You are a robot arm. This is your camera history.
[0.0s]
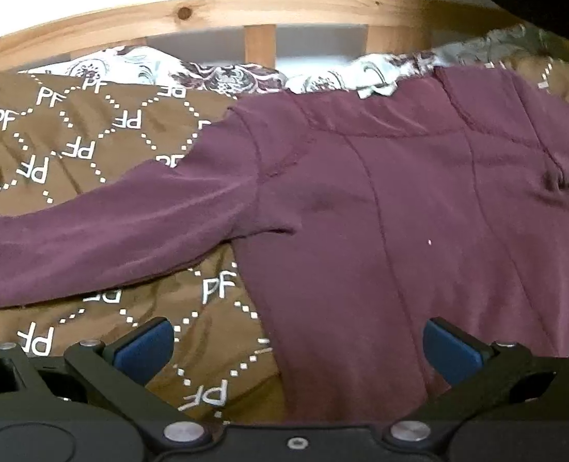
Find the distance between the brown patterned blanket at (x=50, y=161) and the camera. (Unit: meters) 0.331
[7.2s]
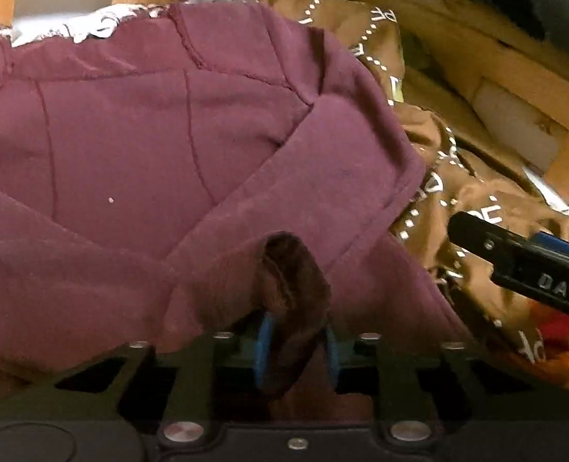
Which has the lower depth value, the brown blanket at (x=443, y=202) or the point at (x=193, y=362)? point at (x=193, y=362)
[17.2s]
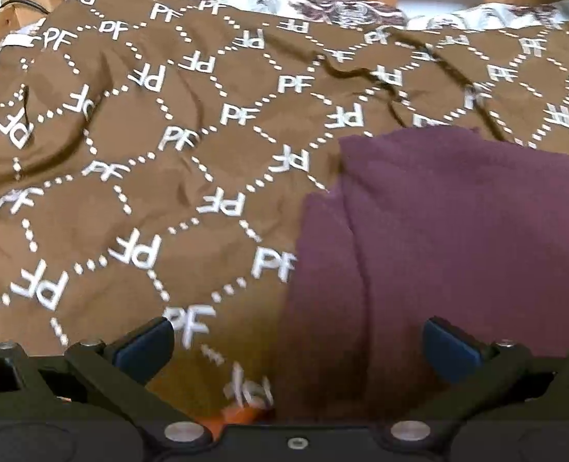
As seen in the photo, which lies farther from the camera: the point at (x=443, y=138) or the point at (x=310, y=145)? point at (x=310, y=145)
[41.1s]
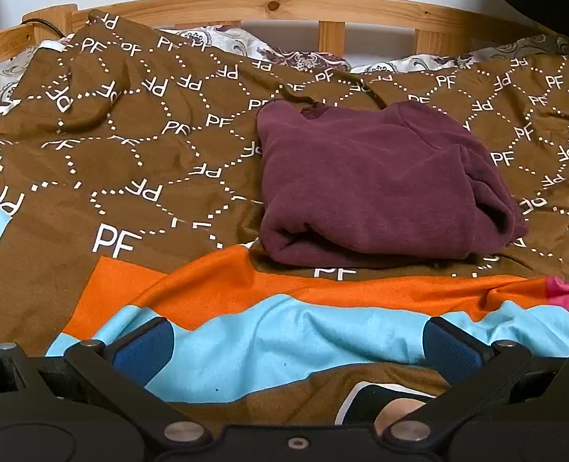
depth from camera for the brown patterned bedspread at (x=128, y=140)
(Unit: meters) 0.381
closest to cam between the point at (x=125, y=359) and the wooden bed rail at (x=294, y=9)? point at (x=125, y=359)
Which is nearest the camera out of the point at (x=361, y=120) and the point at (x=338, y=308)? point at (x=338, y=308)
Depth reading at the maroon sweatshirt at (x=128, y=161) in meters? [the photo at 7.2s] 0.278
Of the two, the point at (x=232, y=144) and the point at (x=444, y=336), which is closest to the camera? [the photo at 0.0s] point at (x=444, y=336)
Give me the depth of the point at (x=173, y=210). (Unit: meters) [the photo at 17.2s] 0.282
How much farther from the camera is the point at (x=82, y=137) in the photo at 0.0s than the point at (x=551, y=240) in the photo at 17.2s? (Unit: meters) 0.165
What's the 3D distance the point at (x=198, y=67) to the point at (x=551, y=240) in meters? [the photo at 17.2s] 0.342
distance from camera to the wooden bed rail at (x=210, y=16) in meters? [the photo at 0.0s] 0.483
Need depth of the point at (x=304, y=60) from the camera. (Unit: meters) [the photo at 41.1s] 0.632
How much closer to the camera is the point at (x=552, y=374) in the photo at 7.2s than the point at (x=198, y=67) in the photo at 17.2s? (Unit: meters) 0.163
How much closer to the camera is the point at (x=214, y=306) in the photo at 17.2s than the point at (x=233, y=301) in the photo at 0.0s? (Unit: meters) 0.079
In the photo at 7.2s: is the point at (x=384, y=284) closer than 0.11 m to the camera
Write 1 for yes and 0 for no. 0
